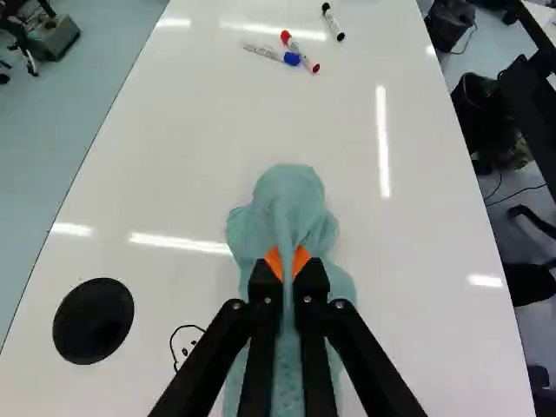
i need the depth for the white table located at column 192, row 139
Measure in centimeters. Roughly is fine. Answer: 33 centimeters.
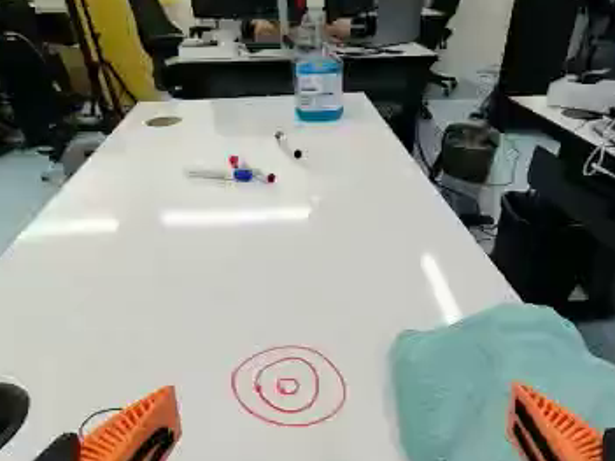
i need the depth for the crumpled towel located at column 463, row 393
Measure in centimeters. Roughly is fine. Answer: 29 centimeters.
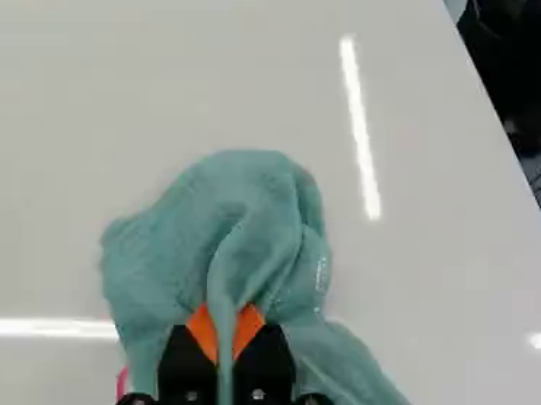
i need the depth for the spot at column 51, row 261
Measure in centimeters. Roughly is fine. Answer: 21 centimeters.
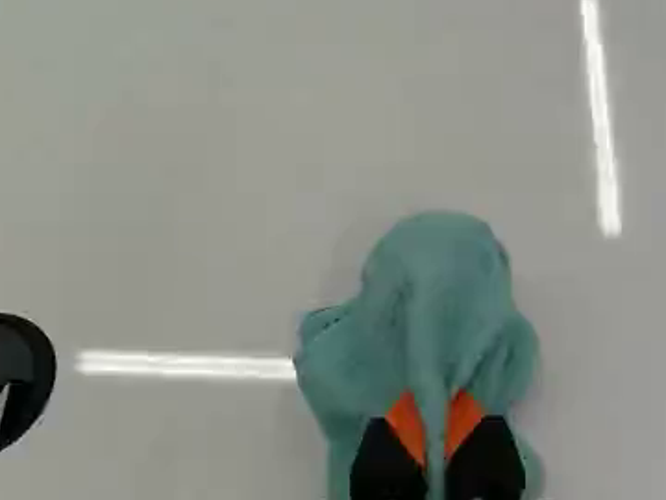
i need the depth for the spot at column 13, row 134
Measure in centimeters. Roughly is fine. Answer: 40 centimeters.
